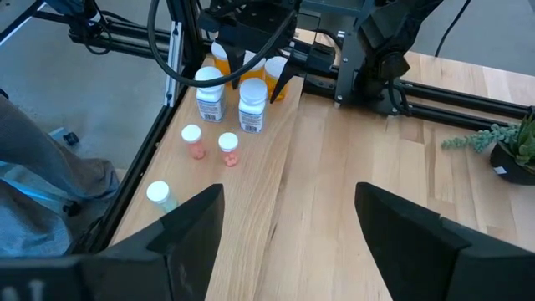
Could you tell me the width of the bottle seen at (253,89), in centimetres? Round it.
4
How far off is the bottle seen at (253,89) from whoever took this picture, in centimetres? Round it.
38
distance the bottle seen at (253,89) and the white cap seen at (227,141)
In centimetres, please. Round it.
8
please estimate depth for the white cap seen at (227,141)
In centimetres, please. Round it.
37
